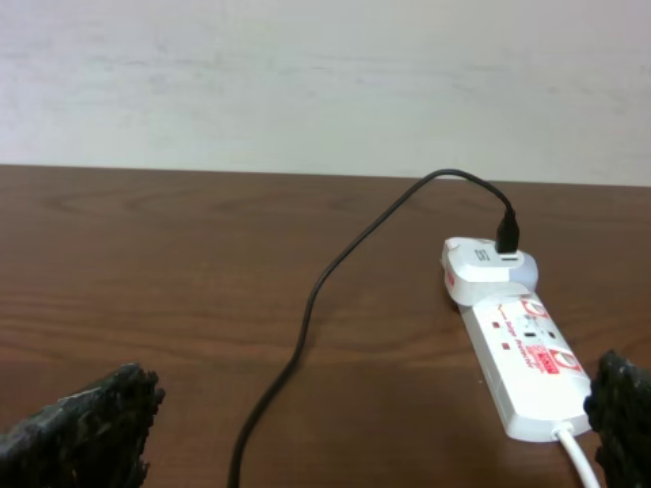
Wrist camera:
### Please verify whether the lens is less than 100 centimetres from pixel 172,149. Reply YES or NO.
YES.

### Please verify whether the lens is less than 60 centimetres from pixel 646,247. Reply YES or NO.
YES.

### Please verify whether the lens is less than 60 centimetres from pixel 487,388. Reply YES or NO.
YES.

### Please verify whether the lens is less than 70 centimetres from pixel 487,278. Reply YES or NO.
YES.

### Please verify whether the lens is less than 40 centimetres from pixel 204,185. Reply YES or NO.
NO.

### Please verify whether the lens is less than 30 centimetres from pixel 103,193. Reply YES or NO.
NO.

